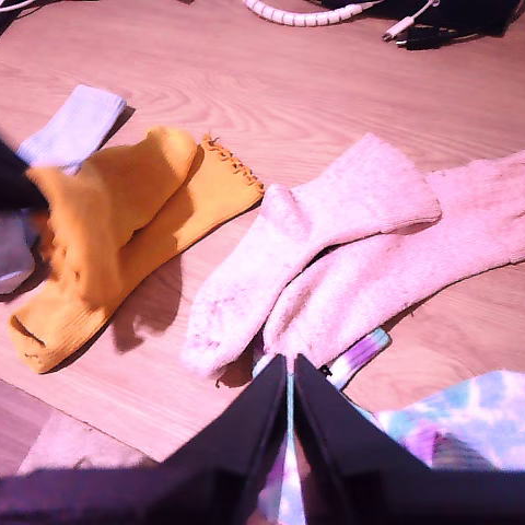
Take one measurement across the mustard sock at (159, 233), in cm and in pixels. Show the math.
Physical span ≈ 22.2 cm
Edges: (21, 358), (239, 162)
Span in pixels = √((239 - 21)² + (358 - 162)²) = 293 px
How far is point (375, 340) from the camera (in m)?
0.314
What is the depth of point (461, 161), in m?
0.388
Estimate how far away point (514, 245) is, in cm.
33.0
